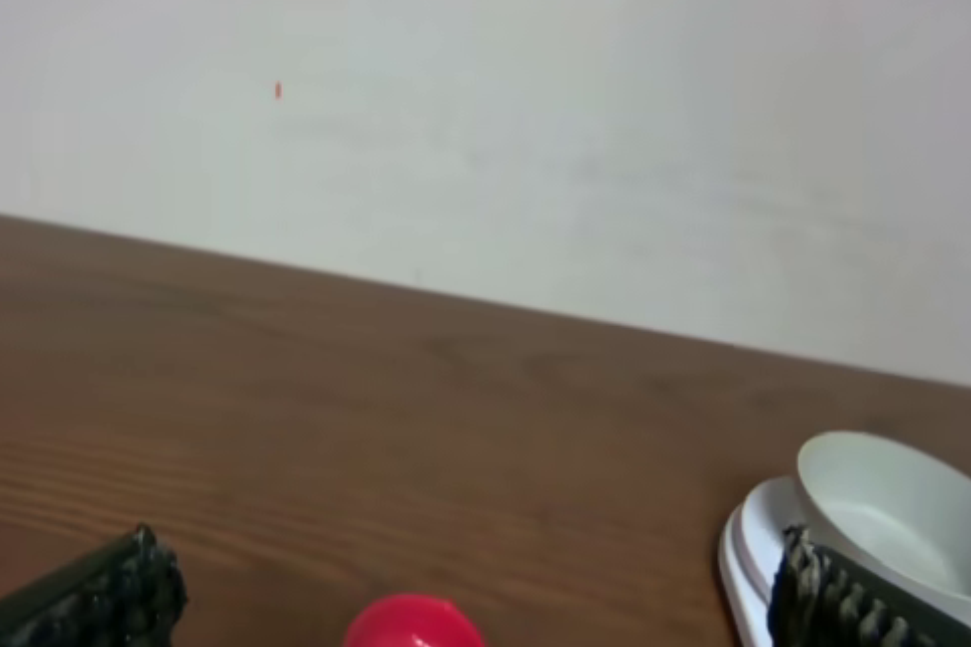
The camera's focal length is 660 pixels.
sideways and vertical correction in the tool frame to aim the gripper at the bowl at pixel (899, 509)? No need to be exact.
Go 25 centimetres to the right and 18 centimetres down.

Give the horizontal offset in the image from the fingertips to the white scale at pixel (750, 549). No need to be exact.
Estimate: 15 centimetres to the right.

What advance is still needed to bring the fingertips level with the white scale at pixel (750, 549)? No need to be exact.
20 centimetres from the fingertips.

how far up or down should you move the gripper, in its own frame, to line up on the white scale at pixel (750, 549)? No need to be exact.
It's 18 centimetres down in the gripper's frame.

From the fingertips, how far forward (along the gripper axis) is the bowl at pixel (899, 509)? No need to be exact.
Roughly 23 centimetres ahead of the tips.

